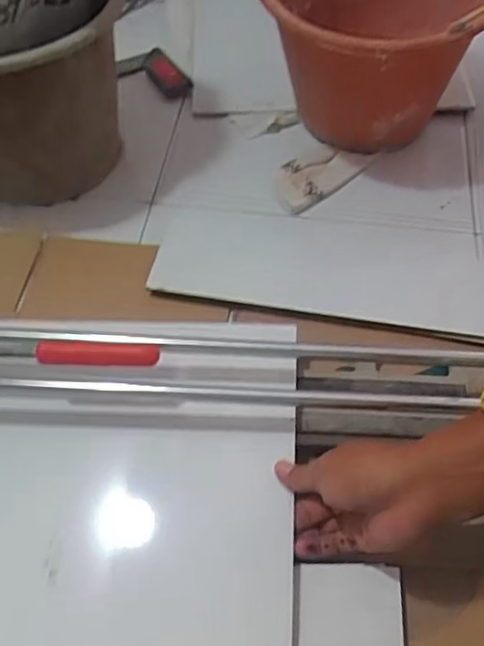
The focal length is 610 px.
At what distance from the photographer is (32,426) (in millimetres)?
567

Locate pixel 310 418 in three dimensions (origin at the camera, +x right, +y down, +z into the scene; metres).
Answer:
(0.066, 0.091, 0.570)

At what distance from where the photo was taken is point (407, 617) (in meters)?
0.47

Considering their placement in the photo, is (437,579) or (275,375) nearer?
(437,579)

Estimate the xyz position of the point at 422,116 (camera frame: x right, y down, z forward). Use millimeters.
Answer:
(236, -268, 791)

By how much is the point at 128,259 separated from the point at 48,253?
0.297 ft

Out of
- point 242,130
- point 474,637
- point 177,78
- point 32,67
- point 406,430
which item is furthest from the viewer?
point 177,78

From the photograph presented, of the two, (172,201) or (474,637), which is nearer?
(474,637)

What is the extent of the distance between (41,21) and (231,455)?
500 millimetres

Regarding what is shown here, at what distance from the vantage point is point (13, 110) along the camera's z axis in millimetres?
660

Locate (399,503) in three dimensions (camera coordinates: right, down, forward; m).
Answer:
(0.115, 0.131, 0.425)

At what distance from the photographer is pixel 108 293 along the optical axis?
69.5 centimetres

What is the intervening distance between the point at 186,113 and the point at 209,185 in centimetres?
15.4

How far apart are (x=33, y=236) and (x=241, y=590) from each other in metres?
0.48

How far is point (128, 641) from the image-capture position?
0.47m

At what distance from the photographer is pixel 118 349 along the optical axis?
1.771ft

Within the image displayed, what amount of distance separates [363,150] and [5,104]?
1.415ft

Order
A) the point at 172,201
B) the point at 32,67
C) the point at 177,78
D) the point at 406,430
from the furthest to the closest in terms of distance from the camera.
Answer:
1. the point at 177,78
2. the point at 172,201
3. the point at 32,67
4. the point at 406,430

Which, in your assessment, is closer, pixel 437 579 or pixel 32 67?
pixel 437 579

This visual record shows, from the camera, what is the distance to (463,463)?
41.5cm

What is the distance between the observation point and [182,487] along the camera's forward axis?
0.53 m

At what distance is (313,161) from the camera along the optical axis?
31.90 inches

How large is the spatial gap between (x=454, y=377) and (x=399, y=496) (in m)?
0.20
